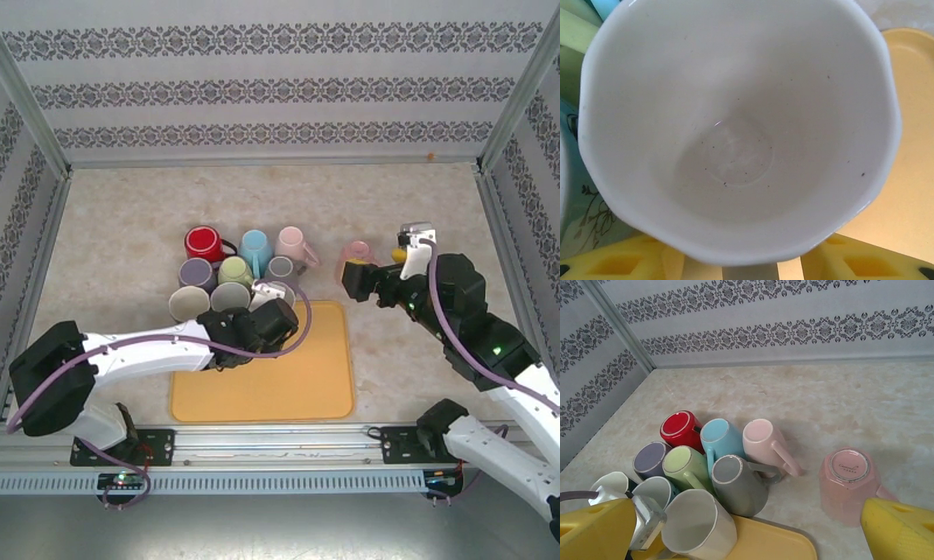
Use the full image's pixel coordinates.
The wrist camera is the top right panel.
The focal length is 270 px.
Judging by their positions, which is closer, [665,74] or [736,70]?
[665,74]

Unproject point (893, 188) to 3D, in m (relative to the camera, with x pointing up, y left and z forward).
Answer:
(-0.031, -0.094, 0.172)

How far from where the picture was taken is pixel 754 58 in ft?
0.370

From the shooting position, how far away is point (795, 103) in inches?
4.70

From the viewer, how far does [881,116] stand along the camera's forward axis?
2.89 inches

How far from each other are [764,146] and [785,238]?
0.076 m

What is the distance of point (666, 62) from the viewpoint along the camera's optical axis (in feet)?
0.310

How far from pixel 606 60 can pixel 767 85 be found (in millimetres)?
71

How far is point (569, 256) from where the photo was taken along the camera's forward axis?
0.073 metres

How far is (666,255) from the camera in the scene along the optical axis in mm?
73

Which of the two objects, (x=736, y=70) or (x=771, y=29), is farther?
(x=736, y=70)

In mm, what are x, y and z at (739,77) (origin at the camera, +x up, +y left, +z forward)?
(29, 3, 123)

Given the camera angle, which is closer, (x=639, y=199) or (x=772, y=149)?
(x=639, y=199)

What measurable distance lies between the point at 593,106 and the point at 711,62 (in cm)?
5.4

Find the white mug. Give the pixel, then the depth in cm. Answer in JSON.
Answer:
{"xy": [738, 113], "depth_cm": 14.2}

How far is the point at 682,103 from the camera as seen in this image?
0.372ft

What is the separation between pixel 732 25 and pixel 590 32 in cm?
6.1

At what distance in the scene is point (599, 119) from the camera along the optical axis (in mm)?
71
